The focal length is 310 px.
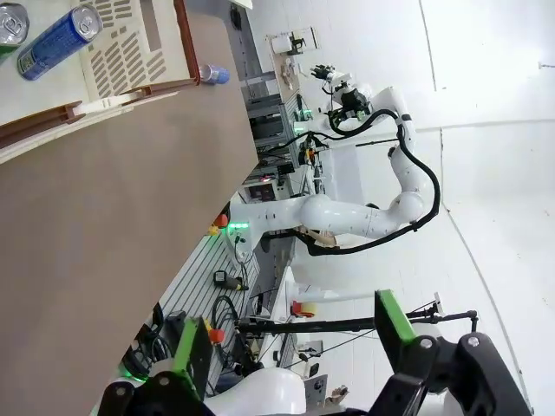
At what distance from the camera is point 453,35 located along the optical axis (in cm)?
250.6

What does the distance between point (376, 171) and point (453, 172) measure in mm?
1057

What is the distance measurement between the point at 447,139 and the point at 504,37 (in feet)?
4.692

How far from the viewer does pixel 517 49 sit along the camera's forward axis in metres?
2.331

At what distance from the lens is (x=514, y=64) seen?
2423 millimetres

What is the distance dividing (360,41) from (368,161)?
1.295 metres

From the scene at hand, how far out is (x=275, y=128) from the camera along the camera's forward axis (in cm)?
192.8

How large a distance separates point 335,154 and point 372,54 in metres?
1.467

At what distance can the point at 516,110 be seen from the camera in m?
2.658

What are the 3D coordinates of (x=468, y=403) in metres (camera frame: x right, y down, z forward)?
(0.069, 0.066, 0.080)

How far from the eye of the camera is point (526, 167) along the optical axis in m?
2.948

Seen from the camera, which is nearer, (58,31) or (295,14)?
(58,31)

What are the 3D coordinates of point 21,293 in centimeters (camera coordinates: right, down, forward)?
(-26.9, 8.4, 25.2)

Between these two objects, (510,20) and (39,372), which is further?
(510,20)

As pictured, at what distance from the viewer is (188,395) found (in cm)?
8.4

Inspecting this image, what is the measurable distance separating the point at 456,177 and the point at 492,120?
0.835 meters

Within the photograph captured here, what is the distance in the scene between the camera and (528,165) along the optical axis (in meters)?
2.929

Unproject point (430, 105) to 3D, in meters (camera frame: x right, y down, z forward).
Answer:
(1.735, -1.200, 3.011)

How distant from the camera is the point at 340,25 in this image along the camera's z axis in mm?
2809

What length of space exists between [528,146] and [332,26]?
270.7 centimetres
